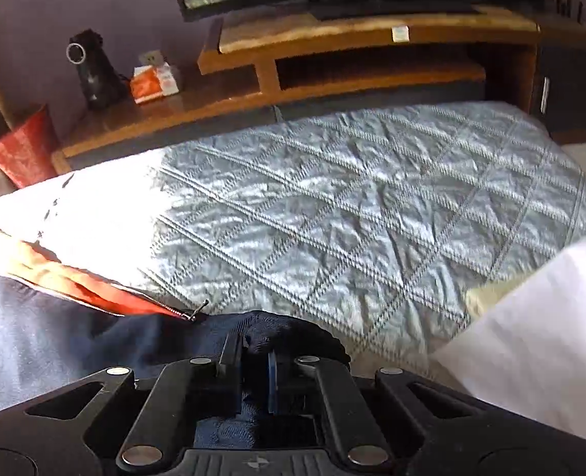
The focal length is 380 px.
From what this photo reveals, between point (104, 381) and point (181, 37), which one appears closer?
point (104, 381)

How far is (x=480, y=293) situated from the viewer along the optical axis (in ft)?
0.707

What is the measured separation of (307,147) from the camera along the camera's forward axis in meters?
0.345

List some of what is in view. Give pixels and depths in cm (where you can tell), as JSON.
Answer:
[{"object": "red pot", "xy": [26, 150], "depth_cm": 86.0}, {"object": "wooden TV stand", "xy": [361, 50]}]

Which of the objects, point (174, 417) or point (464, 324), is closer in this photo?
point (174, 417)

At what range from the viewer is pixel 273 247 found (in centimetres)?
26.9

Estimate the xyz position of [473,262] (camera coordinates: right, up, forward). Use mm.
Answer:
(121, -15, 235)

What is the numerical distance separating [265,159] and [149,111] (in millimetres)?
633

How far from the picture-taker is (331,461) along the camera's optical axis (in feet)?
0.183

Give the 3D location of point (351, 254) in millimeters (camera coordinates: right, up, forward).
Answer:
(39, -11, 254)

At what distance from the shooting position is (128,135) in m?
0.846

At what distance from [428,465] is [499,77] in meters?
1.173

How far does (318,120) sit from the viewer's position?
375 millimetres

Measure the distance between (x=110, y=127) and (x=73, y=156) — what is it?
15.1cm

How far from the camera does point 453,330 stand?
20.3 cm

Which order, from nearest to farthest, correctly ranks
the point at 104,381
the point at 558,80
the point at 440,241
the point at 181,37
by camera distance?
the point at 104,381
the point at 440,241
the point at 558,80
the point at 181,37

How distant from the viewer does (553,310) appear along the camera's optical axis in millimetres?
138

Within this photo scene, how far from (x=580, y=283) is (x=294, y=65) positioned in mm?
806
